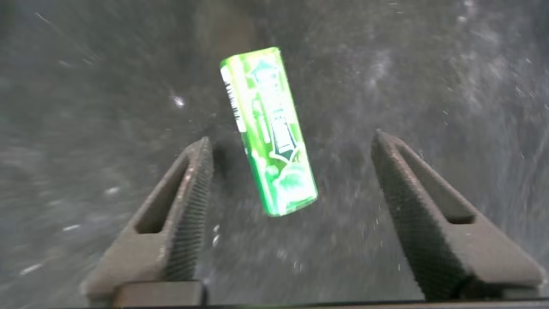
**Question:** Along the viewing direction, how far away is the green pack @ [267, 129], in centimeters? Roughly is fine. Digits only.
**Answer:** 14

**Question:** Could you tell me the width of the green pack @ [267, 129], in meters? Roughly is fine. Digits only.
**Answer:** 0.03

